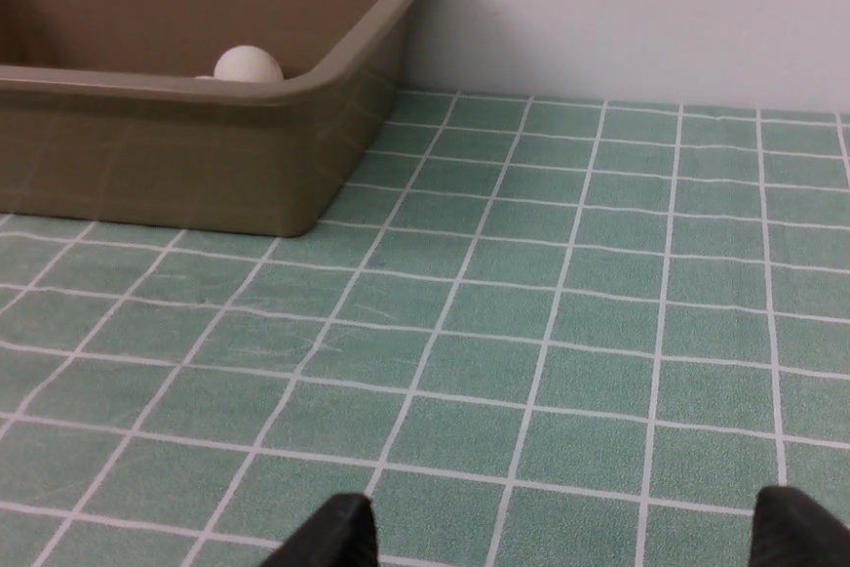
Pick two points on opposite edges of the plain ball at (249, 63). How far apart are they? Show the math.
Physical size ≈ 3.5 cm
Edge pixels: (217, 61), (278, 66)
Size in the image = √((278 − 217)² + (66 − 61)²) = 61 px
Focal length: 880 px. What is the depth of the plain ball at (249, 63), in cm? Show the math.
Depth = focal length × physical size / size in the image = 880 × 3.5 / 61 = 50.5 cm
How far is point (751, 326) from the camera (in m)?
0.39
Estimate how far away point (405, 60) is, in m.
0.58
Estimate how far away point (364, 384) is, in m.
0.36
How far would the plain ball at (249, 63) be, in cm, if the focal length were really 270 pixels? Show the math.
Depth = focal length × physical size / size in the image = 270 × 3.5 / 61 = 15.5 cm
